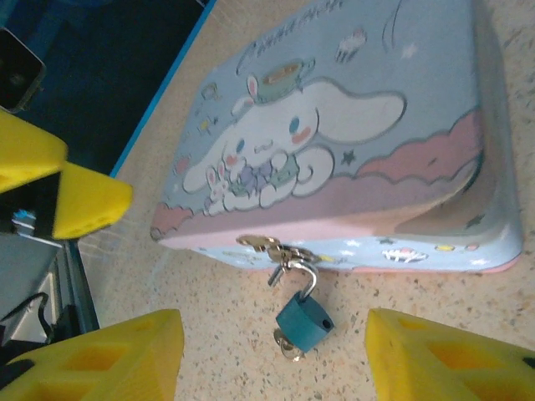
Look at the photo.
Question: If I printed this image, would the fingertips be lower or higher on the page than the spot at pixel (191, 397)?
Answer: Higher

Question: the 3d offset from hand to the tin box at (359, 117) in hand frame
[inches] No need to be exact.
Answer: Right 1 inch; up 2 inches; forward 2 inches

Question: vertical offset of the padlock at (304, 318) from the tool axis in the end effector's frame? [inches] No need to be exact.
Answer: Down 2 inches

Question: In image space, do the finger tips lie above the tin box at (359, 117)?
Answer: No

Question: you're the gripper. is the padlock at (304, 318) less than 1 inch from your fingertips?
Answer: No

